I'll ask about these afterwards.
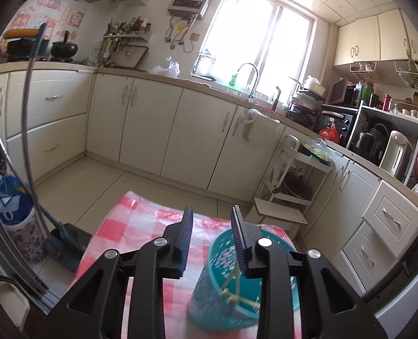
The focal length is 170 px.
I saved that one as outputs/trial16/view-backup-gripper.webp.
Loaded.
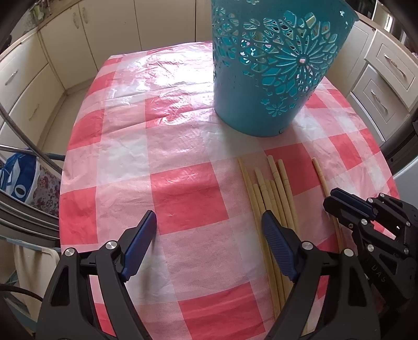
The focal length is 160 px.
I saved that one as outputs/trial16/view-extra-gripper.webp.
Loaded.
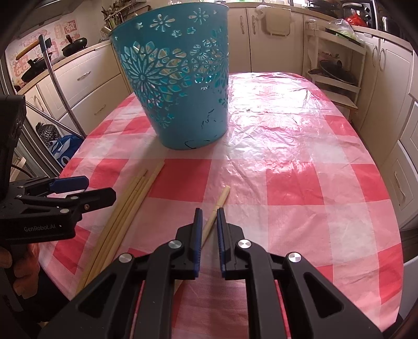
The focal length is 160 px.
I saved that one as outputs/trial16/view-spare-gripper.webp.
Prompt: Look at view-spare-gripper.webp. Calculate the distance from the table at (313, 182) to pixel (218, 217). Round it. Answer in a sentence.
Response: Between the table at (313, 182) and pixel (218, 217), the distance is 10 cm.

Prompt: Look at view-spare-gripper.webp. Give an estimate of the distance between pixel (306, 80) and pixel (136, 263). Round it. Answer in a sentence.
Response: Pixel (136, 263) lies at a distance from pixel (306, 80) of about 46 cm.

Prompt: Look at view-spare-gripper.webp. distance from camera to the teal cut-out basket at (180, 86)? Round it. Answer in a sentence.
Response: The teal cut-out basket at (180, 86) appears at a camera distance of 13 cm.

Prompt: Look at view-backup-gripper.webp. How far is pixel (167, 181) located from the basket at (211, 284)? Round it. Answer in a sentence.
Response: Pixel (167, 181) and the basket at (211, 284) sit about 119 cm from each other.

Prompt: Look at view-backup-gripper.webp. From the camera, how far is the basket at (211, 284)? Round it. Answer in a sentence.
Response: The camera sees the basket at (211, 284) at a depth of 12 cm.

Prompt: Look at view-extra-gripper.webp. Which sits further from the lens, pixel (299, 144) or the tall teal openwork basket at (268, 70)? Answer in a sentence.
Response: Comparing pixel (299, 144) and the tall teal openwork basket at (268, 70), the more distant object is pixel (299, 144).

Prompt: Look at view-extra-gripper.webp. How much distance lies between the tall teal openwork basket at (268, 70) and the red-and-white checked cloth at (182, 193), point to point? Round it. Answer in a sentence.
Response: In the real scene, the tall teal openwork basket at (268, 70) and the red-and-white checked cloth at (182, 193) are separated by 12 cm, point to point.

